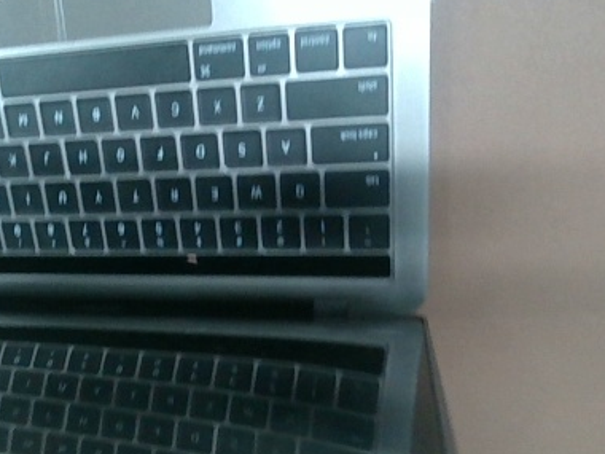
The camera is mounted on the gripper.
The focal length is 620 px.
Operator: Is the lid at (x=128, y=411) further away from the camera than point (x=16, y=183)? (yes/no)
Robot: No
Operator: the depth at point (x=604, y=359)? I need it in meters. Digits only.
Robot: 0.269
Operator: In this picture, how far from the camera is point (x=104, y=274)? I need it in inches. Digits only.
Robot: 11.4
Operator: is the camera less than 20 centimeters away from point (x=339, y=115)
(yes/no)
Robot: No
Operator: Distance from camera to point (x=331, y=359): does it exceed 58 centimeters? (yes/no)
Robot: No
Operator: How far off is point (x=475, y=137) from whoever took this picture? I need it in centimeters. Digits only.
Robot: 25.5
